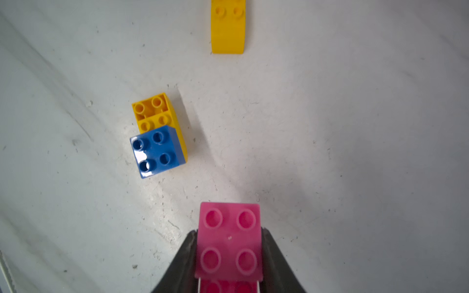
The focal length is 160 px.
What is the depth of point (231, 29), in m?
0.15
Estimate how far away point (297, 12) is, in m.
0.17
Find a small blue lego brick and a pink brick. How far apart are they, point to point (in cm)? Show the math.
Small blue lego brick: pixel (157, 144), depth ≈ 12.8 cm
Pink brick: pixel (228, 233), depth ≈ 8.3 cm
Difference in the image plane ≈ 6.9 cm
Depth difference = 12.8 − 8.3 = 4.5 cm
Distance = √(difference in the image plane² + depth difference²) = √(6.9² + 4.5²) = 8.2 cm
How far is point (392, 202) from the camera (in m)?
0.17
